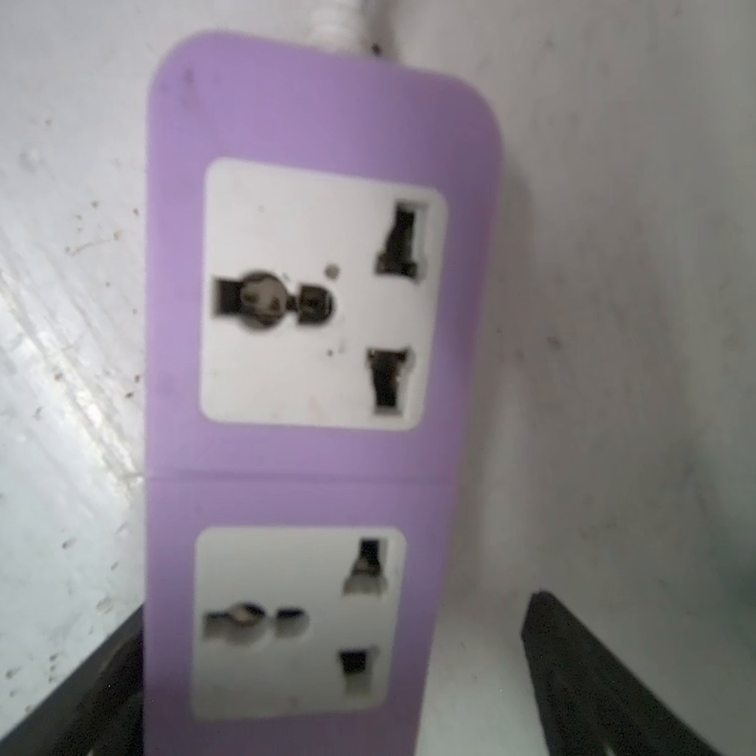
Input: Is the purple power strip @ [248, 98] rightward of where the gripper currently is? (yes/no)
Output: no
